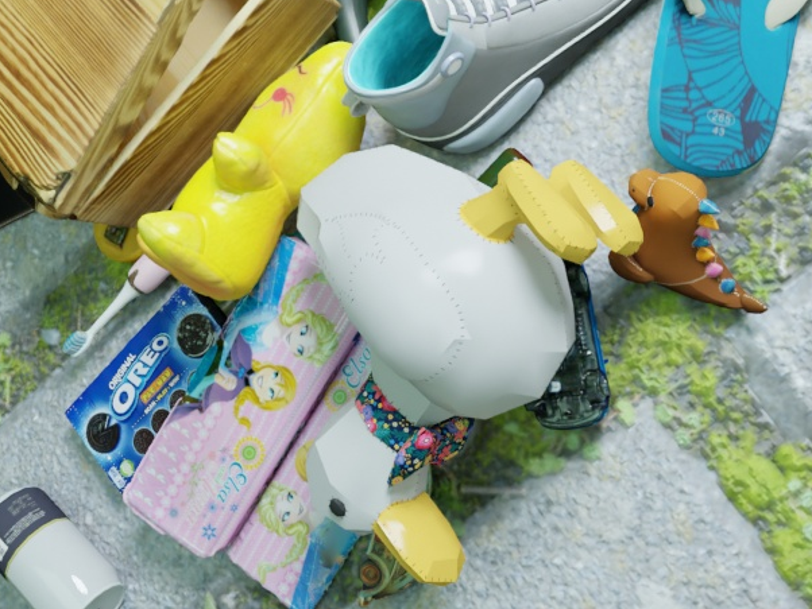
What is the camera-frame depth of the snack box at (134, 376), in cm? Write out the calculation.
Opposite edges: (216, 306), (93, 457)
Physical size parallel to the image plane ≈ 14.8 cm
Apparent size = √((216 - 93)² + (457 - 306)²) = 195 px
Focal length ≈ 1240 px
Distance = focal length × physical size / apparent size = 1240 × 14.8 / 195 = 94.1 cm
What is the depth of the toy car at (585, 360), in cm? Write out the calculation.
Opposite edges: (583, 266), (539, 424)
Physical size parallel to the image plane ≈ 10.5 cm
Apparent size = √((583 - 539)² + (424 - 266)²) = 164 px
Distance = focal length × physical size / apparent size = 1240 × 10.5 / 164 = 79.4 cm
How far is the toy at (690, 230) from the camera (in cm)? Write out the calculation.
Opposite edges: (609, 264), (764, 304)
Physical size parallel to the image plane ≈ 9.6 cm
Apparent size = √((764 - 609)² + (304 - 264)²) = 160 px
Distance = focal length × physical size / apparent size = 1240 × 9.6 / 160 = 74.4 cm
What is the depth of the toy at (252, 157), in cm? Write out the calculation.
Opposite edges: (350, 43), (150, 259)
Physical size parallel to the image plane ≈ 20.0 cm
Apparent size = √((350 - 150)² + (259 - 43)²) = 294 px
Distance = focal length × physical size / apparent size = 1240 × 20.0 / 294 = 84.4 cm
